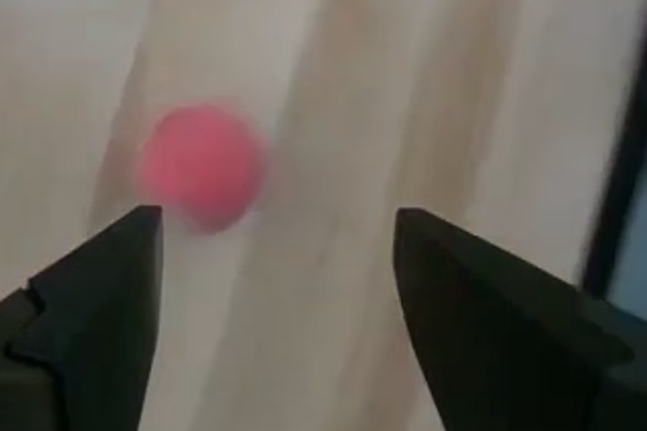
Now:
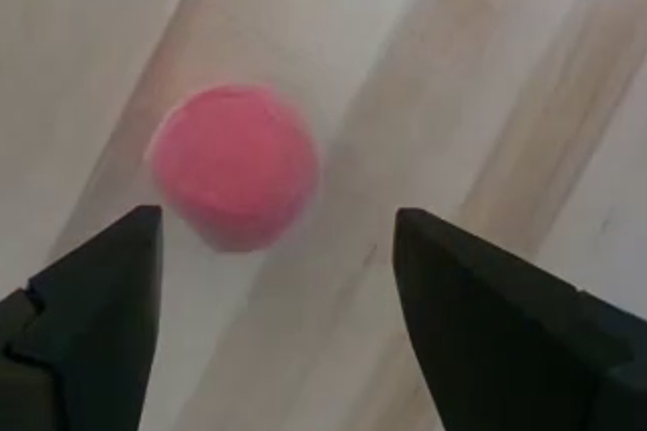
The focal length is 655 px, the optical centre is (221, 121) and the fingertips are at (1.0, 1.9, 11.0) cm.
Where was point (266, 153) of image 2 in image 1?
[220, 146]
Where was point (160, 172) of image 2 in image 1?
[144, 180]
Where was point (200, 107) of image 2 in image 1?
[168, 126]
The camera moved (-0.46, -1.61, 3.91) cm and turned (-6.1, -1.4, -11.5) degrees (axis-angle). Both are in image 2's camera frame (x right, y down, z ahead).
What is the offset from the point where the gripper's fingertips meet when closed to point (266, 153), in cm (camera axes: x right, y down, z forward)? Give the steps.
Same point in image 1: (220, 146)
Lens distortion: small
With the camera's turn undone = (220, 146) rotated by (6.1, 1.4, 11.5) degrees = (238, 78)
Parallax in y = 78 - 153 = -75 px
Pixels from centre = 78 - 121 = -43 px
Depth = (focal length × move down - pixels from centre × move ahead) / parallax = (655 × (-1.61) - (-43) × 3.91) / (-75) = (-1054.55 - (-168.13)) / (-75) = -886.42 / (-75) = 11.8 cm
Right of the camera = (x - centre x) × depth / focal length = (266 - 221) × 11.8 / 655 = 0.8 cm
Down from the camera = (y - centre y) × depth / focal length = (153 - 121) × 11.8 / 655 = 0.6 cm
Offset = (right, down, depth) - fingertips = (0.8, 0.6, 11.8) - (1.0, 1.9, 11.0) = (-0.2, -1.3, 0.8) cm
Between the fingers? maybe
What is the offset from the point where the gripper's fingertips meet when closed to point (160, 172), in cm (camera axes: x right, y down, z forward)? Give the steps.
Same point in image 1: (144, 180)
Lens distortion: small
With the camera's turn undone = (144, 180) rotated by (6.1, 1.4, 11.5) degrees = (157, 96)
Parallax in y = 96 - 172 = -76 px
Pixels from centre = 96 - 121 = -25 px
Depth = (focal length × move down - pixels from centre × move ahead) / parallax = (655 × (-1.61) - (-25) × 3.91) / (-76) = (-1054.55 - (-97.75)) / (-76) = -956.8 / (-76) = 12.6 cm
Right of the camera = (x - centre x) × depth / focal length = (160 - 221) × 12.6 / 655 = -1.2 cm
Down from the camera = (y - centre y) × depth / focal length = (172 - 121) × 12.6 / 655 = 1.0 cm
Offset = (right, down, depth) - fingertips = (-1.2, 1.0, 12.6) - (1.0, 1.9, 11.0) = (-2.2, -0.9, 1.6) cm
Between the fingers? no
